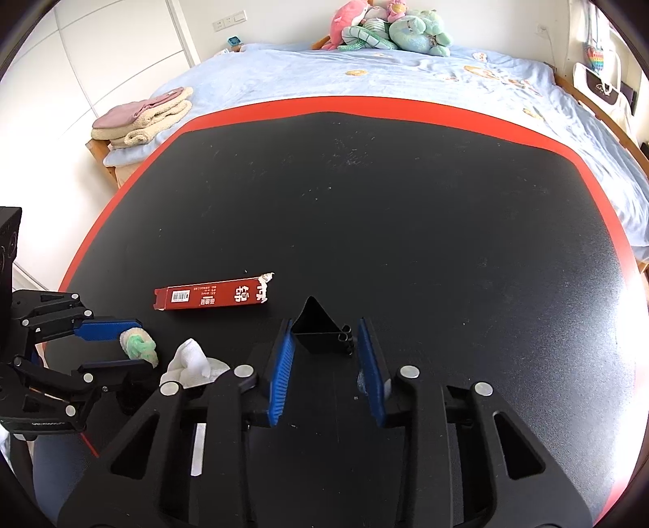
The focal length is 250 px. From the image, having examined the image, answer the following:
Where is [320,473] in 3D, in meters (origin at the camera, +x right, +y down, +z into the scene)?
(-0.002, 0.107, 0.094)

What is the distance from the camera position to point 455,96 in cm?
43.4

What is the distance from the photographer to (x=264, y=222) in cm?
19.2

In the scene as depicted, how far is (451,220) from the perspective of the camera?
0.545ft

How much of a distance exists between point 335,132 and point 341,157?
0.180 feet

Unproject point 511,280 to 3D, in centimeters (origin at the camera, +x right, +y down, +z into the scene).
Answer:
(12.5, 1.1, 13.2)

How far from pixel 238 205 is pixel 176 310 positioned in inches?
4.11

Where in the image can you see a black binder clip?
(322, 332)

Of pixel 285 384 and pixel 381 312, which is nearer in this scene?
pixel 285 384

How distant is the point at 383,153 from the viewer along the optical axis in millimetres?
220

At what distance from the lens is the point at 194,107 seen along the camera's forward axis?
62.7 cm

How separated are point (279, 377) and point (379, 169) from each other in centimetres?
18.9

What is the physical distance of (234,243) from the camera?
186mm

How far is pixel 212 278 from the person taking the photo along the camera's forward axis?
0.563ft

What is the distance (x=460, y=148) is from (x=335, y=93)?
0.400m

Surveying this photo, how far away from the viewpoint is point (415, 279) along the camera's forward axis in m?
0.147

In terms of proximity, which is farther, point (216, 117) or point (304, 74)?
point (304, 74)

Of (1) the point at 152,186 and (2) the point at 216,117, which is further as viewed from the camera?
(2) the point at 216,117
